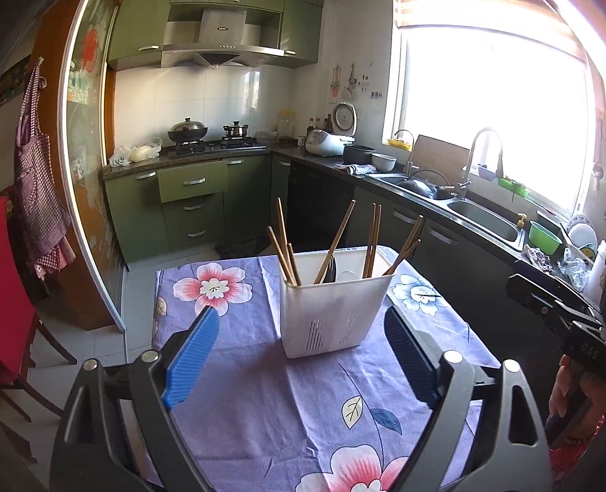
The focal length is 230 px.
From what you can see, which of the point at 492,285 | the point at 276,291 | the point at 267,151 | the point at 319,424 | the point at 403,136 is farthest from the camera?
the point at 267,151

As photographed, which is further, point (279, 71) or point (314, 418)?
point (279, 71)

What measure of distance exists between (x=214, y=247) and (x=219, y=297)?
152.4cm

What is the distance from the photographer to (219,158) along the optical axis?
1.474m

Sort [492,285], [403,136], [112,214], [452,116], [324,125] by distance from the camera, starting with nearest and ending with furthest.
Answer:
[492,285] → [452,116] → [112,214] → [403,136] → [324,125]

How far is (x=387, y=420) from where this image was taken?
0.241 metres

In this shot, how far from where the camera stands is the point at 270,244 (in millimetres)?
1967

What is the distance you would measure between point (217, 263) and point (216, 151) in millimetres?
1271

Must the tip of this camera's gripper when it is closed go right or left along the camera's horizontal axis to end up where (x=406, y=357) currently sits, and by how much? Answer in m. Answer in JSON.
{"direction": "right", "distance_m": 0.044}

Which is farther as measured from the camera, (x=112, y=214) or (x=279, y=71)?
(x=279, y=71)

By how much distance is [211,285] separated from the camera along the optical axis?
1.504 ft

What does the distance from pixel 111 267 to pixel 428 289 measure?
1635mm

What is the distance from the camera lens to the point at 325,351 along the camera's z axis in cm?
34.2

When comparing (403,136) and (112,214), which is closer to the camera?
(112,214)

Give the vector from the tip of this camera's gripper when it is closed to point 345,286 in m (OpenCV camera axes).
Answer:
(0.051, 0.009, 0.130)

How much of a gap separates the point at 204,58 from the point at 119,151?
0.956 metres

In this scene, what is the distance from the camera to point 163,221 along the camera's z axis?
57.23 inches

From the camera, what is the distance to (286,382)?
296mm

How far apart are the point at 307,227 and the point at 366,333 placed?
4.014 feet

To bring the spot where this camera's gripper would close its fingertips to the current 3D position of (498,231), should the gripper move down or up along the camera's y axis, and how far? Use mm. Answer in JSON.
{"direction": "up", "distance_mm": 119}

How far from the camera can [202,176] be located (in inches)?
54.36

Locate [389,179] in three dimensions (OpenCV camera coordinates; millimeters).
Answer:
(478, -370, 1165)

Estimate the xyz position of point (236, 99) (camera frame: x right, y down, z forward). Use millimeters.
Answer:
(-600, -1375, 1782)

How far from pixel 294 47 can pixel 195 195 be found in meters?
1.486

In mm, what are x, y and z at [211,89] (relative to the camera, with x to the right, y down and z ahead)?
(-792, -1415, 1608)

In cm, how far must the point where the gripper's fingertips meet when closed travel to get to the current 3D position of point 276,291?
34.1

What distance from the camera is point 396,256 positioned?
0.618m
